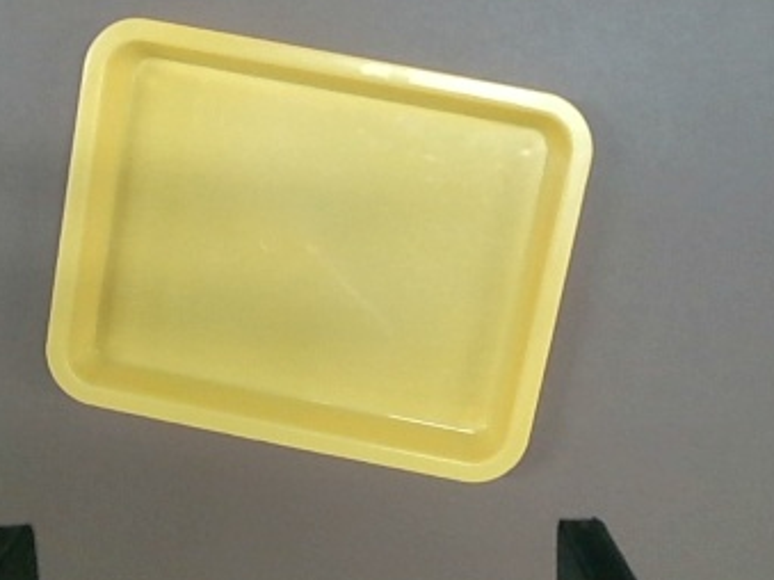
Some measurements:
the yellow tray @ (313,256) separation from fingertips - 446 millimeters.
